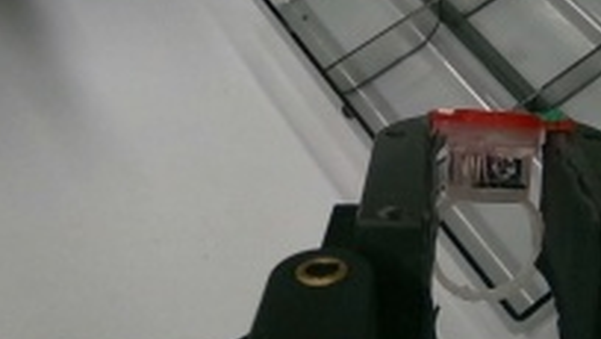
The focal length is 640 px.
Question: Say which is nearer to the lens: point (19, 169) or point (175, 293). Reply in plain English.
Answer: Point (175, 293) is closest.

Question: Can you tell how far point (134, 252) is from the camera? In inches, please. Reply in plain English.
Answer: It's 10.7 in away.

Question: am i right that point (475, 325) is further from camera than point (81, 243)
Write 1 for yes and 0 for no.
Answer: 0

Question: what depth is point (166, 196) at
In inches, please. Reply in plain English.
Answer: Depth: 10.9 in.

